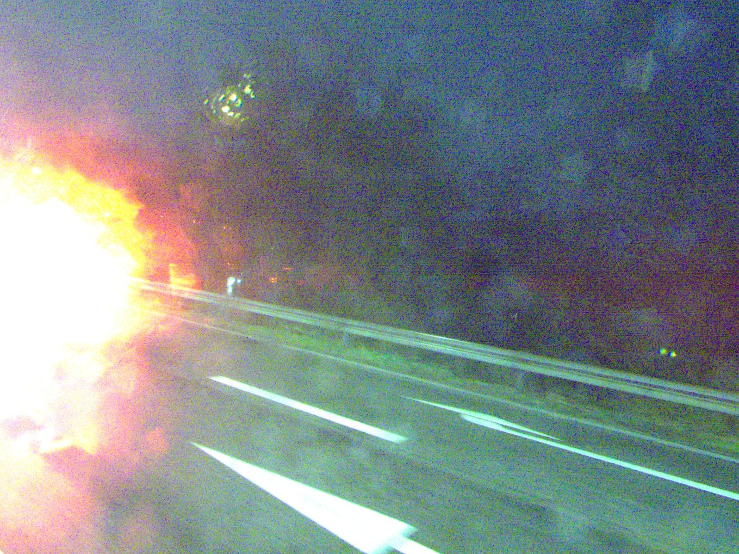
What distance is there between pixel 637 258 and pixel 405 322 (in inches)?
262

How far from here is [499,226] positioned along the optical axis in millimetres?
27138

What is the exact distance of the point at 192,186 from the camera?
61.1 feet

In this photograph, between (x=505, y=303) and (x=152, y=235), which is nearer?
(x=152, y=235)

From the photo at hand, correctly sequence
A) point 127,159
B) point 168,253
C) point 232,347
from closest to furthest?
point 232,347 → point 168,253 → point 127,159

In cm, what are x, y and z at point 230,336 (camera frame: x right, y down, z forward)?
(-334, 139, 1116)

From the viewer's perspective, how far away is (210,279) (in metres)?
18.8

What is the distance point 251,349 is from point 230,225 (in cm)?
1113

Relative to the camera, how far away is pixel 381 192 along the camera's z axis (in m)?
17.3

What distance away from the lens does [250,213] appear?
18.9 metres

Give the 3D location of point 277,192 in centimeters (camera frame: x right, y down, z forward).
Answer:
(-373, -331, 1885)

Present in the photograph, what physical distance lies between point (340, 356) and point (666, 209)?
368 inches

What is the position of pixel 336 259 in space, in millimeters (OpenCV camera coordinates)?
(-1342, -682, 18667)

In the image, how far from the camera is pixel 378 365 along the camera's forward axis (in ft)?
29.8

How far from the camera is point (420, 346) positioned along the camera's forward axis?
909cm

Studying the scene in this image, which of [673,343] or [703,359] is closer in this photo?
[703,359]

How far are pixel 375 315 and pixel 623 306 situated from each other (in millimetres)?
6907

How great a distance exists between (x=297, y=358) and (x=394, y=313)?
5.01m

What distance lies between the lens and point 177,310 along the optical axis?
13.8 meters

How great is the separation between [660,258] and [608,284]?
387cm

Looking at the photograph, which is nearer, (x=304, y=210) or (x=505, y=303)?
(x=304, y=210)

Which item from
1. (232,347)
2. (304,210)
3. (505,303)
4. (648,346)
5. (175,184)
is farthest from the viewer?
(505,303)

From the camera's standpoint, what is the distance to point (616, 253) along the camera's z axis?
11953 millimetres
